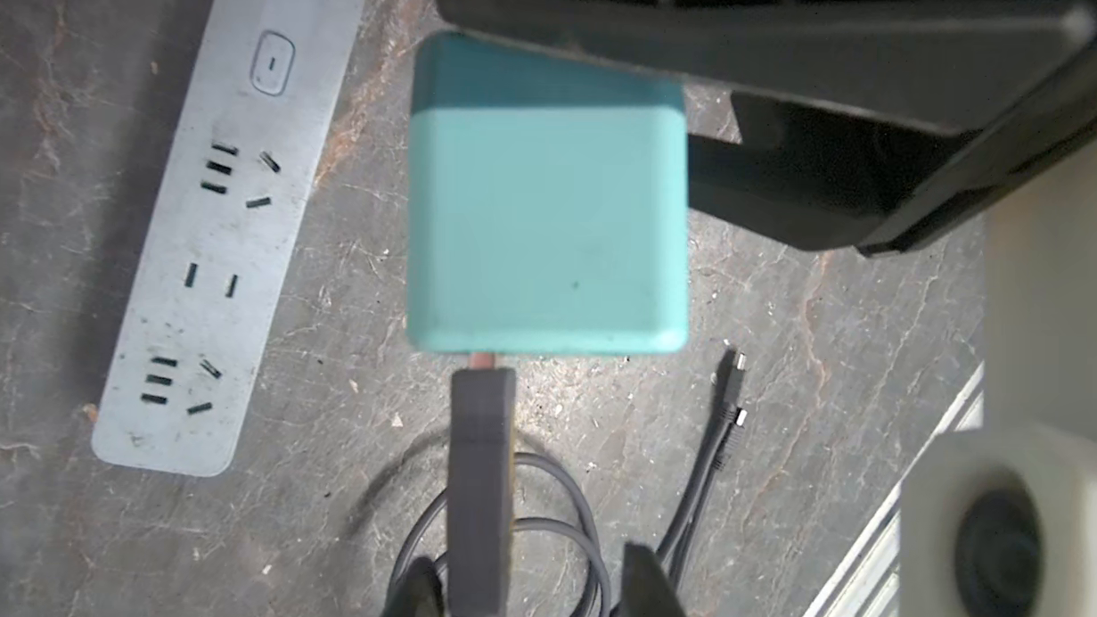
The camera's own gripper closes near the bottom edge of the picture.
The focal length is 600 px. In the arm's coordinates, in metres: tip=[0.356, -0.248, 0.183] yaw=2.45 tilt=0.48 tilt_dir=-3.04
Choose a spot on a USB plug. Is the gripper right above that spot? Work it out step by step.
USB plug: pixel (482, 469)
Where the gripper would land: (387, 329)
Gap right in the picture ~ -0.008 m (measured in the arm's xy plane; from this camera angle, the point appears right of the landing spot)
Gap up in the picture ~ 0.022 m (measured in the arm's xy plane; from this camera angle, the point appears below the landing spot)
Picture right, in the arm's axes = (cos(yaw), sin(yaw)) = (cos(2.45), sin(2.45)) = (-0.770, 0.638)
Picture up, in the arm's axes = (-sin(yaw), cos(yaw)) = (-0.638, -0.770)
Move = gap right * picture right + gap up * picture up = -0.008 * (-0.770, 0.638) + 0.022 * (-0.638, -0.770) = (-0.008, -0.022) m
New position = tip + move = (0.356, -0.248) + (-0.008, -0.022) = (0.348, -0.270) m
Distance to move = sqrt((-0.008)**2 + (-0.022)**2) = 0.023 m
Lined up (within 0.02 m)? 0.023 >= 0.02, so no
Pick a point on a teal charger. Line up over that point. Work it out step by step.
Teal charger: pixel (545, 227)
Where the gripper would land: (387, 329)
Gap right in the picture ~ 0.002 m
Gap up in the picture ~ 0.056 m
Picture right, in the arm's axes = (cos(yaw), sin(yaw)) = (cos(2.45), sin(2.45)) = (-0.770, 0.638)
Picture up, in the arm's axes = (-sin(yaw), cos(yaw)) = (-0.638, -0.770)
Move = gap right * picture right + gap up * picture up = 0.002 * (-0.770, 0.638) + 0.056 * (-0.638, -0.770) = (-0.037, -0.042) m
New position = tip + move = (0.356, -0.248) + (-0.037, -0.042) = (0.319, -0.290) m
Distance to move = sqrt((-0.037)**2 + (-0.042)**2) = 0.056 m
Lined up before the move (within 0.02 m)? 0.056 >= 0.02, so no
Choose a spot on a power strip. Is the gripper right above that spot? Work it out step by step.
Power strip: pixel (226, 199)
Where the gripper would land: (387, 329)
Gap right in the picture ~ -0.055 m
Gap up in the picture ~ 0.054 m
Picture right, in the arm's axes = (cos(yaw), sin(yaw)) = (cos(2.45), sin(2.45)) = (-0.770, 0.638)
Picture up, in the arm's axes = (-sin(yaw), cos(yaw)) = (-0.638, -0.770)
Move = gap right * picture right + gap up * picture up = -0.055 * (-0.770, 0.638) + 0.054 * (-0.638, -0.770) = (0.008, -0.077) m
New position = tip + move = (0.356, -0.248) + (0.008, -0.077) = (0.364, -0.325) m
Distance to move = sqrt(0.008**2 + (-0.077)**2) = 0.077 m
Lined up (within 0.02 m)? 0.077 >= 0.02, so no
